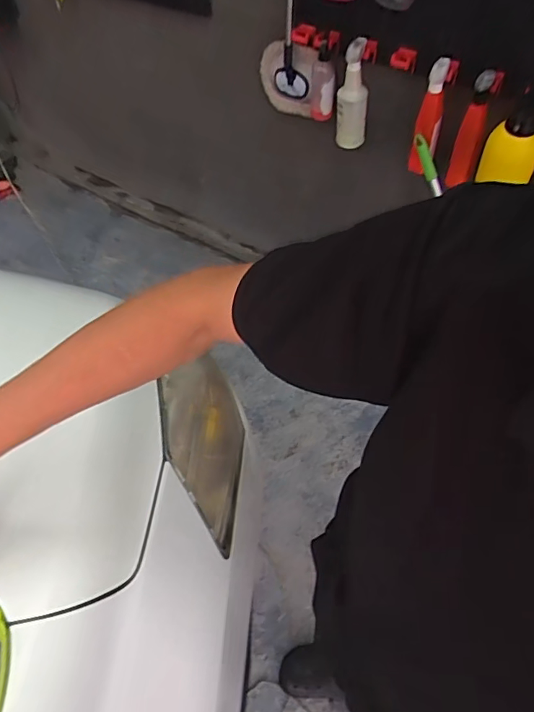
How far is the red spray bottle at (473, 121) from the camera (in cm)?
129.5
